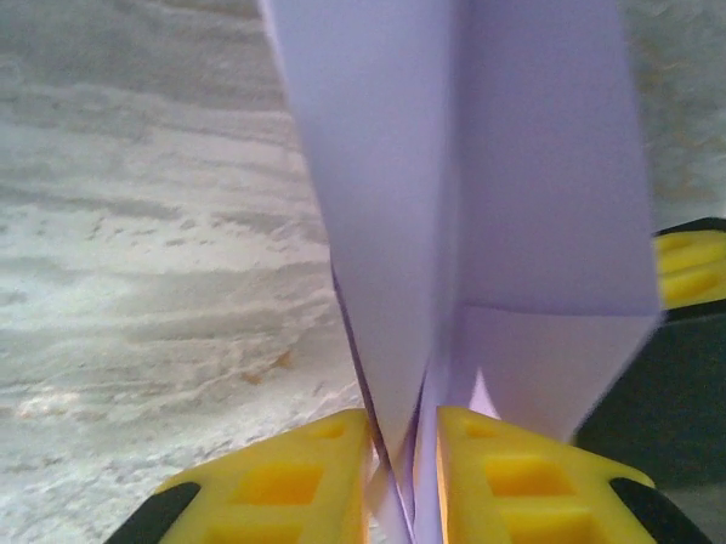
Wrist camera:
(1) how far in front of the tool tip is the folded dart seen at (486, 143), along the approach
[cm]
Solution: Estimated 4.0 centimeters.
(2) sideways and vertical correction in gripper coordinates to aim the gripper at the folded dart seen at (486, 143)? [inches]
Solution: It's 0.8 inches to the right and 1.9 inches up in the gripper's frame.
